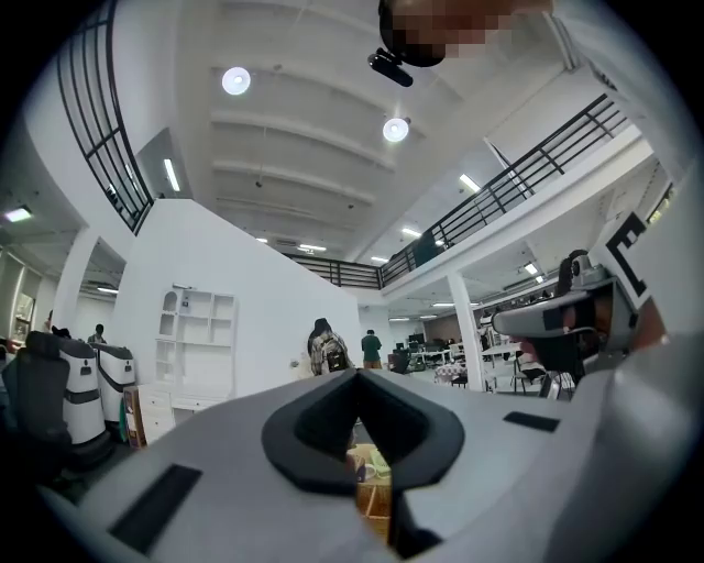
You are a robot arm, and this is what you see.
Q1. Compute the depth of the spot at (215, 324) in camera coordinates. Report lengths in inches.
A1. It's 66.5 in away.

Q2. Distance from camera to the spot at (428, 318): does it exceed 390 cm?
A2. Yes

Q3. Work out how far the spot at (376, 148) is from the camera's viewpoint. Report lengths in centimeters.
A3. Looks like 401.3 cm.

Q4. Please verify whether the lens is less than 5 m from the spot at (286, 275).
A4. Yes

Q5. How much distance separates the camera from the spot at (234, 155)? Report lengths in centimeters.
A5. Roughly 351.4 cm from the viewpoint.

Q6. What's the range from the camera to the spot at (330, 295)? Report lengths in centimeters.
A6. Estimated at 271.4 cm.

